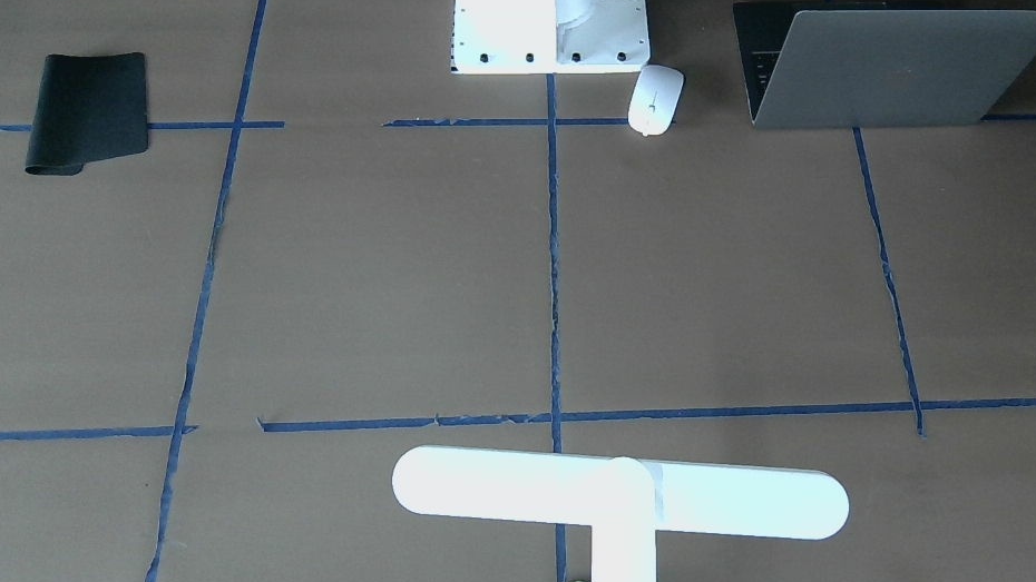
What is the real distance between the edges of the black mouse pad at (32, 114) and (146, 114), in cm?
13.5
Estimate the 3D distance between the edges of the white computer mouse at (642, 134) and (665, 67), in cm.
10.9
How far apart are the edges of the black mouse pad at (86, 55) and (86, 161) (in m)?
0.16
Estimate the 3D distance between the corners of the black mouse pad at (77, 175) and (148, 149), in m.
0.09
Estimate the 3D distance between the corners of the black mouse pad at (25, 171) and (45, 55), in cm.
17.9
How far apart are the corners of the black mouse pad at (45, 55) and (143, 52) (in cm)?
11.6
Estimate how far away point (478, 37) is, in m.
1.03
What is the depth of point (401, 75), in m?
1.02
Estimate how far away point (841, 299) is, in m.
0.91
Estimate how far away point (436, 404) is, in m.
0.84
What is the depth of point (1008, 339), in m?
0.90
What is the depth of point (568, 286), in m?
0.90
